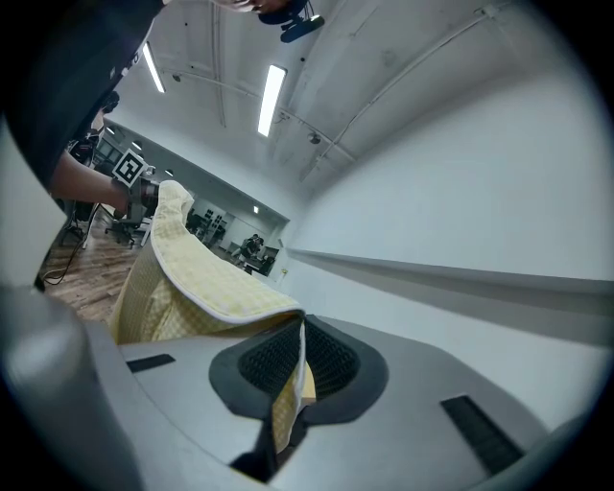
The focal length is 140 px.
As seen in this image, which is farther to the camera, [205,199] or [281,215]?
[205,199]

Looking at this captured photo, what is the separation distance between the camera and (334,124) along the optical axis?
6.024ft

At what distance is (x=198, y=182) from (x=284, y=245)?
4.307m

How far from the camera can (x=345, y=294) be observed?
113.1 centimetres

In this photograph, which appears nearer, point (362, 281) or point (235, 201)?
point (362, 281)

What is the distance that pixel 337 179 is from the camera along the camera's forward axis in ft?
7.882

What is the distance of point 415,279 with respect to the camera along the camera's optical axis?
0.674m

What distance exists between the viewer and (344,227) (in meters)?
1.413

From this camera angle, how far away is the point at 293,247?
2.803 metres

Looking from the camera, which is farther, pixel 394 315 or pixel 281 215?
pixel 281 215

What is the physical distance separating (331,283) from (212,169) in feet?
11.508

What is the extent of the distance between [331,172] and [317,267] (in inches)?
77.37

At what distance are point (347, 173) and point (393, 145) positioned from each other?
0.916 metres

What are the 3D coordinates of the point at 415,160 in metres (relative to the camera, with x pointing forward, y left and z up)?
(0.869, -0.839, 0.651)

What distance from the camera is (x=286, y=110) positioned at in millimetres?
1686

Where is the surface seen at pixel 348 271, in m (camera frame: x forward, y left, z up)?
(1.248, -0.371, -0.240)

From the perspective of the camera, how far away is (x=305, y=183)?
355.2cm

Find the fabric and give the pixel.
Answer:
[287, 387]
